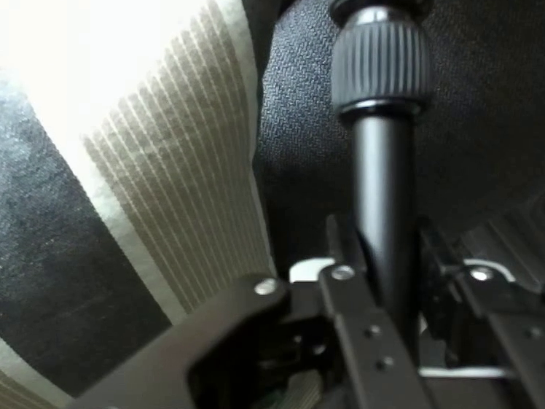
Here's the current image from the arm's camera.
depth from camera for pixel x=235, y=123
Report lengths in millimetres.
257mm.

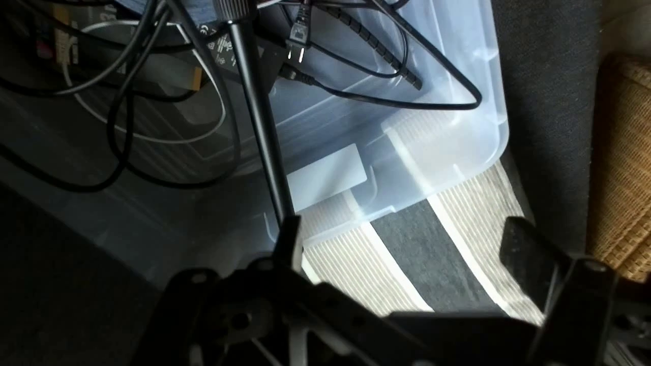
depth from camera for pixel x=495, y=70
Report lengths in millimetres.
286mm.

